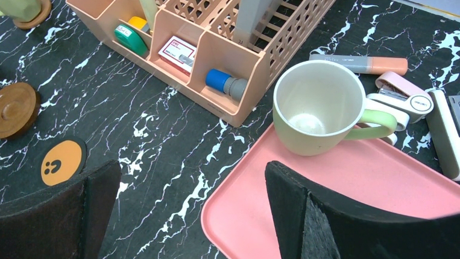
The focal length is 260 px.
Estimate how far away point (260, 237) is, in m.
0.31
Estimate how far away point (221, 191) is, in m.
0.33
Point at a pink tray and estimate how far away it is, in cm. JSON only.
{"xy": [377, 175], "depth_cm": 30.1}
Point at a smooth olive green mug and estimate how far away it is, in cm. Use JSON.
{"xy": [318, 93], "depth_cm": 29.5}
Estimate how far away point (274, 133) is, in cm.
34.6
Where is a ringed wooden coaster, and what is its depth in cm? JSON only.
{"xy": [9, 116], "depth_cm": 45.7}
